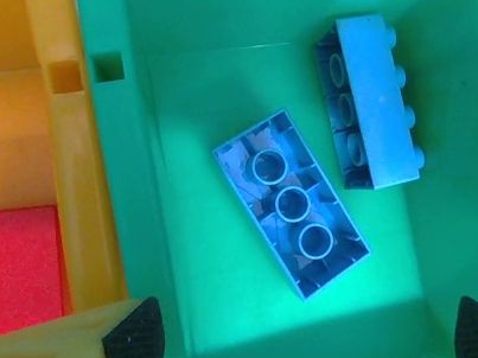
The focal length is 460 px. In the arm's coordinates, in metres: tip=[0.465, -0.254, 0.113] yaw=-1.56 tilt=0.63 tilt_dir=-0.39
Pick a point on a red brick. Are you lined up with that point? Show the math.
Red brick: pixel (1, 268)
Spot straight below the gripper: (245, 264)
Error right in the image ≈ -0.078 m
Error up in the image ≈ 0.004 m
Image right, in the arm's axes = (cos(yaw), sin(yaw)) = (cos(-1.56), sin(-1.56)) = (0.011, -1.000)
Image up, in the arm's axes = (-sin(yaw), cos(yaw)) = (1.000, 0.011)
Move = error right × image right + error up × image up = -0.078 × (0.011, -1.000) + 0.004 × (1.000, 0.011) = (0.003, 0.078) m
Target = tip + move = (0.465, -0.254) + (0.003, 0.078) = (0.468, -0.176) m
Length of the move = √(0.003² + 0.078²) = 0.078 m
Lined up (within 0.02 m)? 0.078 ≥ 0.02, so no
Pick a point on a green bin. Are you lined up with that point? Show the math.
Green bin: pixel (139, 168)
Spot straight below the gripper: (245, 264)
Error right in the image ≈ -0.036 m
Error up in the image ≈ 0.031 m
Image right, in the arm's axes = (cos(yaw), sin(yaw)) = (cos(-1.56), sin(-1.56)) = (0.011, -1.000)
Image up, in the arm's axes = (-sin(yaw), cos(yaw)) = (1.000, 0.011)
Move = error right × image right + error up × image up = -0.036 × (0.011, -1.000) + 0.031 × (1.000, 0.011) = (0.031, 0.036) m
Target = tip + move = (0.465, -0.254) + (0.031, 0.036) = (0.496, -0.218) m
Length of the move = √(0.031² + 0.036²) = 0.048 m
Lined up (within 0.02 m)? 0.048 ≥ 0.02, so no
